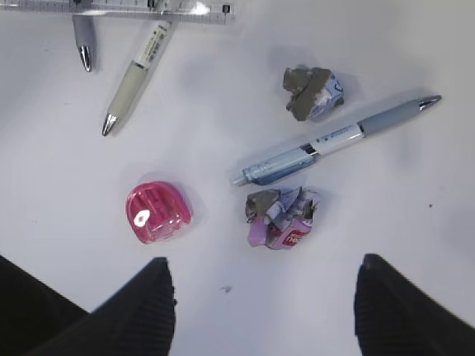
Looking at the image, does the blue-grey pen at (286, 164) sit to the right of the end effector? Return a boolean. True
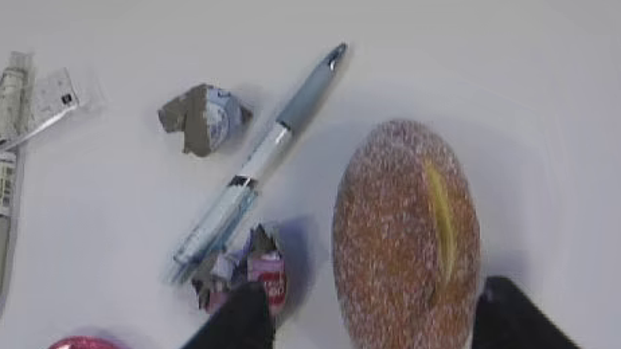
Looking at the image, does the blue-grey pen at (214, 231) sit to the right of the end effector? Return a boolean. False
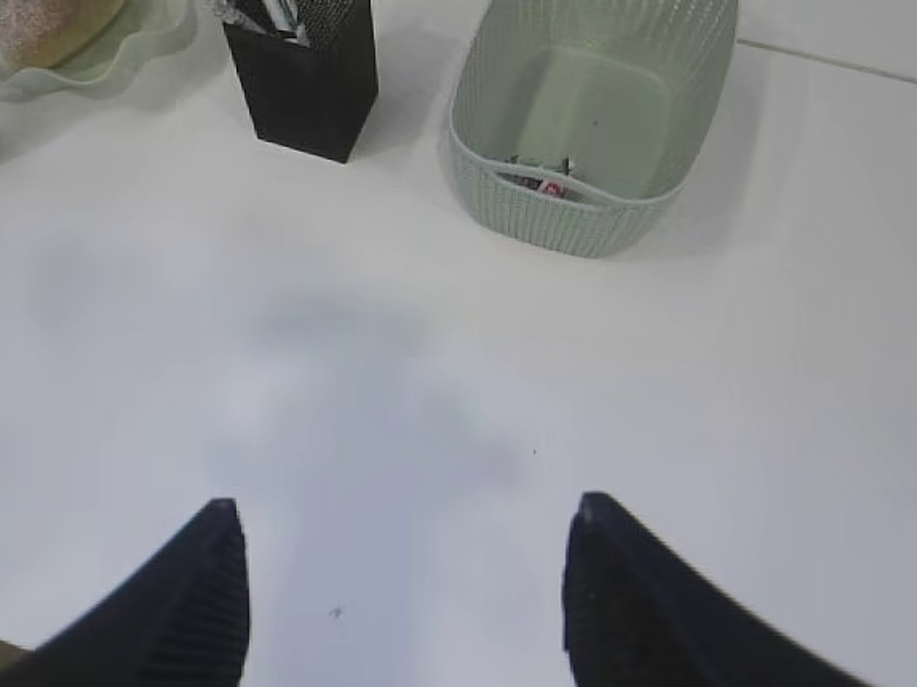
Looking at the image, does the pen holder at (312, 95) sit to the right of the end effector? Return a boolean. False
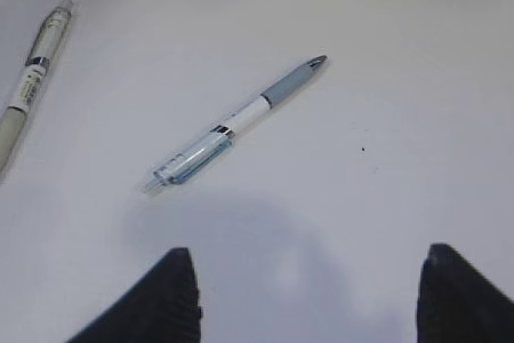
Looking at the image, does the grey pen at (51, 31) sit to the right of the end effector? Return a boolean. False
